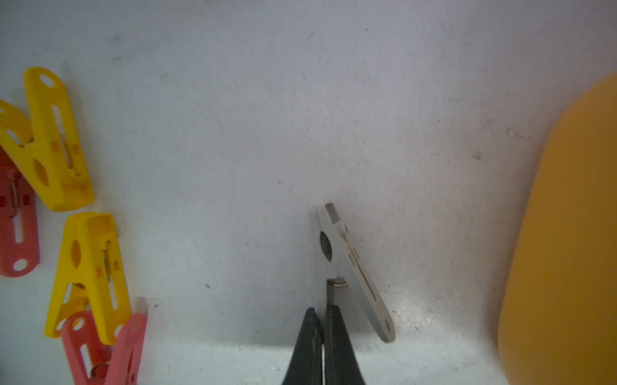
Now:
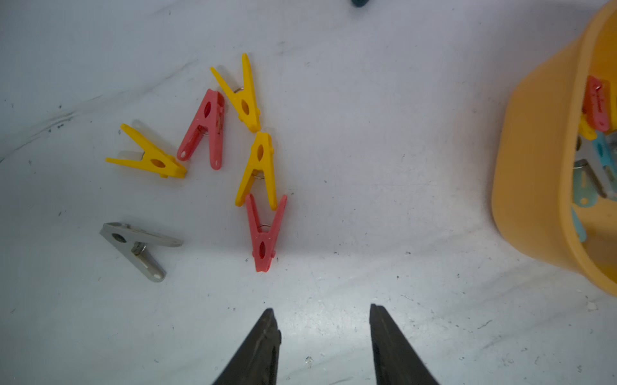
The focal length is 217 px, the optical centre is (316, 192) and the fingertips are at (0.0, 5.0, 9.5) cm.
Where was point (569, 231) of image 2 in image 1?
out of view
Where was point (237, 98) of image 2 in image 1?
[26, 156]
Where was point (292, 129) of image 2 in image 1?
[147, 199]
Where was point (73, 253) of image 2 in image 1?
out of view
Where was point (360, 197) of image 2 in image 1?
[268, 312]
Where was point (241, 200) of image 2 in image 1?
[53, 330]
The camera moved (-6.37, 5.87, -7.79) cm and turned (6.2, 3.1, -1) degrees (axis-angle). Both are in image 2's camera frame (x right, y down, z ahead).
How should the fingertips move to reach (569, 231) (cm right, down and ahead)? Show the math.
Same point in image 1: out of view, so can't triangulate
Estimated depth ≈ 10.4 cm
Right of the camera ≈ 12.2 cm
Down from the camera ≈ 1.7 cm
Offset = (right, down, depth) - fingertips = (12.2, 1.7, 10.4) - (0.0, 5.0, 9.5) = (12.2, -3.3, 0.9) cm
Is that point where the fingertips would close? no
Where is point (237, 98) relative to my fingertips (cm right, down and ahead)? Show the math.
Same point in image 1: (26, 156)
Lens distortion: small
Without the rotation = (26, 156) rotated by (-6.2, -3.1, 1) degrees = (-4, 172)
Shift in x = -4 - 237 = -241 px
Pixels from centre = -4 - 316 = -320 px
Depth = (focal length · move right - pixels from centre · move ahead) / shift = (217 · (-6.37) - (-320) · (-7.79)) / (-241) = (-1382.29 - 2492.8) / (-241) = -3875.09 / (-241) = 16.1 cm
Right of the camera ≈ -5.9 cm
Down from the camera ≈ -6.6 cm
Offset = (right, down, depth) - fingertips = (-5.9, -6.6, 16.1) - (0.0, 5.0, 9.5) = (-5.9, -11.6, 6.6) cm
Is that point where the fingertips would close? no
